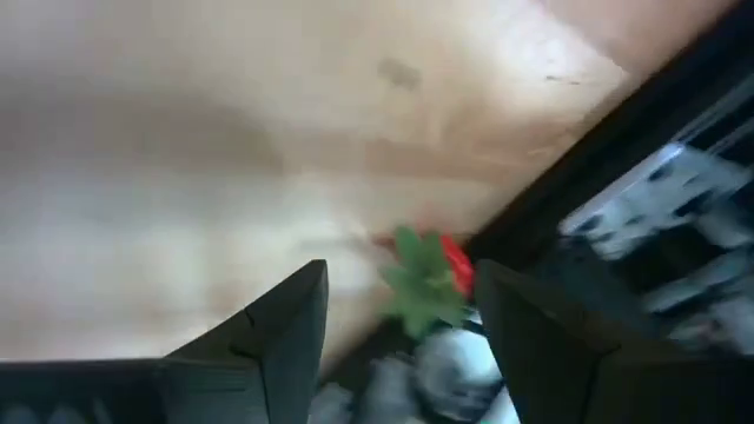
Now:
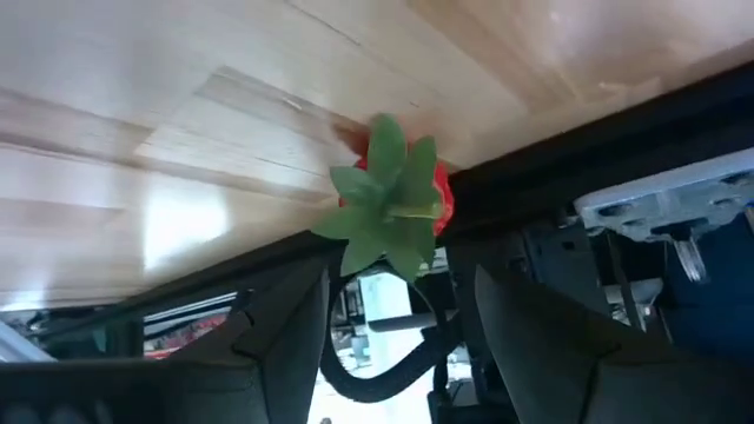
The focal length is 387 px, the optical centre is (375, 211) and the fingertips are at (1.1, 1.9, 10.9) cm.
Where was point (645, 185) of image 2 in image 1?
[608, 194]
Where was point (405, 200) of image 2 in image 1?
[432, 273]
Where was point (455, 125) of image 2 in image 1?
[449, 208]
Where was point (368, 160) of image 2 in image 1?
[399, 256]
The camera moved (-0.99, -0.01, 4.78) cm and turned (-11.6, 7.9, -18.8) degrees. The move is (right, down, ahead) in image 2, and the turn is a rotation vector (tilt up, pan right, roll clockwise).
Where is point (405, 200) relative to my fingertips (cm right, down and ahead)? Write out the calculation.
Match in image 1: (432, 273)
Lens distortion: small
Without the rotation = (432, 273) rotated by (11.6, -7.9, 18.8) degrees = (369, 201)
Parallax in x = 369 - 405 = -36 px
Pixels from centre = 369 - 375 = -6 px
Depth = (focal length * move right - pixels from centre * move ahead) / parallax = (387 * (-0.99) - (-6) * 4.78) / (-36) = (-383.13 - (-28.68)) / (-36) = -354.45 / (-36) = 9.8 cm
Right of the camera = (x - centre x) * depth / focal length = (405 - 375) * 9.8 / 387 = 0.8 cm
Down from the camera = (y - centre y) * depth / focal length = (200 - 211) * 9.8 / 387 = -0.3 cm
From the fingertips = (right, down, depth) - fingertips = (0.8, -0.3, 9.8) - (1.1, 1.9, 10.9) = (-0.3, -2.2, -1.1) cm
Between the fingers? no
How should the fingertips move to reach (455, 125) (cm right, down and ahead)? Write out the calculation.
Match in image 1: (449, 208)
Lens distortion: small
Without the rotation = (449, 208) rotated by (11.6, -7.9, 18.8) degrees = (406, 146)
Parallax in x = 406 - 455 = -49 px
Pixels from centre = 406 - 375 = 31 px
Depth = (focal length * move right - pixels from centre * move ahead) / parallax = (387 * (-0.99) - 31 * 4.78) / (-49) = (-383.13 - 148.18) / (-49) = -531.31 / (-49) = 10.8 cm
Right of the camera = (x - centre x) * depth / focal length = (455 - 375) * 10.8 / 387 = 2.2 cm
Down from the camera = (y - centre y) * depth / focal length = (125 - 211) * 10.8 / 387 = -2.4 cm
From the fingertips = (right, down, depth) - fingertips = (2.2, -2.4, 10.8) - (1.1, 1.9, 10.9) = (1.1, -4.3, -0.1) cm
Between the fingers? no
